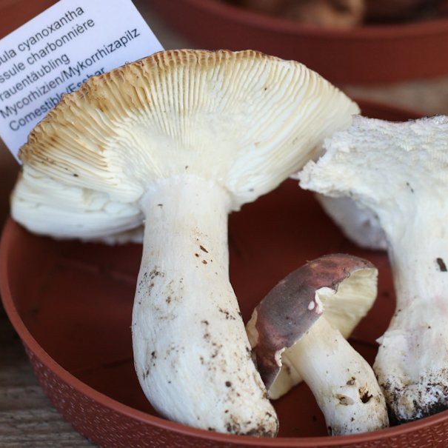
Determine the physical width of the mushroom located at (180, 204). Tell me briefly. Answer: Something like 114 mm.
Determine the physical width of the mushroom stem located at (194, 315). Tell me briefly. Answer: Something like 33 mm.
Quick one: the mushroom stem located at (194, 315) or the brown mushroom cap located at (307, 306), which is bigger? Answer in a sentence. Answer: The mushroom stem is the larger one.
